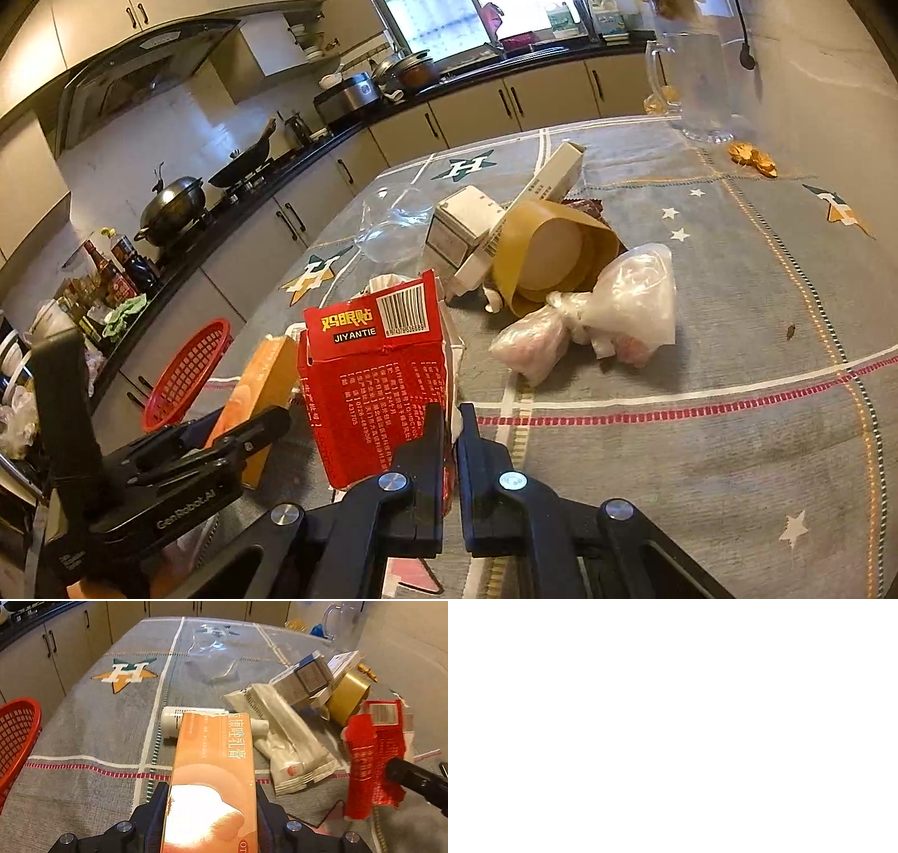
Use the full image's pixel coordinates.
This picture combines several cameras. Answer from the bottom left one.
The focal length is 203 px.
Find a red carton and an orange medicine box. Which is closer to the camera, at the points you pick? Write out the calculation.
Red carton: pixel (372, 755), depth ≈ 9.3 cm
Orange medicine box: pixel (214, 753), depth ≈ 11.6 cm
Comparison: 9.3 < 11.6
Answer: red carton
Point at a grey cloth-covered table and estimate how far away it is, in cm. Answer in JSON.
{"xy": [78, 745], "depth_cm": 17.1}
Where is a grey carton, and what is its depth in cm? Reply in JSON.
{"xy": [306, 676], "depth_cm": 19.8}
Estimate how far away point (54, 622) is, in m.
0.699
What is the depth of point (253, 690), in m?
0.196
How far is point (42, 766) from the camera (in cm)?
14.7
